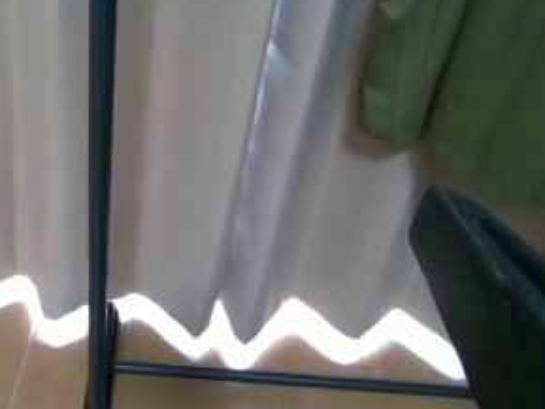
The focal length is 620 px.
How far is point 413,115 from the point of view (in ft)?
2.348

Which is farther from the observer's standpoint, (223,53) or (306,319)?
(306,319)

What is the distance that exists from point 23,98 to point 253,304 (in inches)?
17.22

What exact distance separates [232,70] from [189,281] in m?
0.346

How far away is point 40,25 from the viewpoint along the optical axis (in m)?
0.651

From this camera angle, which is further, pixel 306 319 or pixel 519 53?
pixel 306 319

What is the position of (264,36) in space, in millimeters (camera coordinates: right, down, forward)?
(-11, -174, 663)

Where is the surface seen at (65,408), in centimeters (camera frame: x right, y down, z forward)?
(-29.6, 29.3, 84.3)

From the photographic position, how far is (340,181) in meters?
0.840

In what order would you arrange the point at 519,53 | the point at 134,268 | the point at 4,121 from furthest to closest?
the point at 134,268 → the point at 4,121 → the point at 519,53

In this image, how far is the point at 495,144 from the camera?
2.169 ft

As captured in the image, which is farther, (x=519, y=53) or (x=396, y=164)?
(x=396, y=164)

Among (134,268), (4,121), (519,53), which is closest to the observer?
(519,53)

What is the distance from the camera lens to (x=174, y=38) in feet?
2.308

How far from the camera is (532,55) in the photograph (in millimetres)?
609

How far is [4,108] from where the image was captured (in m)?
0.749

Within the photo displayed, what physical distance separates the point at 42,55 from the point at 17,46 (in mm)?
45

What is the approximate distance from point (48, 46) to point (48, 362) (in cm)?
48.9

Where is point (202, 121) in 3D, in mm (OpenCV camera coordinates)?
(-86, -100, 749)

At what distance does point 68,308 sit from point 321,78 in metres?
0.524

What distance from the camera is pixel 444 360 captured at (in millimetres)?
1027

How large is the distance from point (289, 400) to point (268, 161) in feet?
1.256

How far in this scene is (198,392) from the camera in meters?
0.910
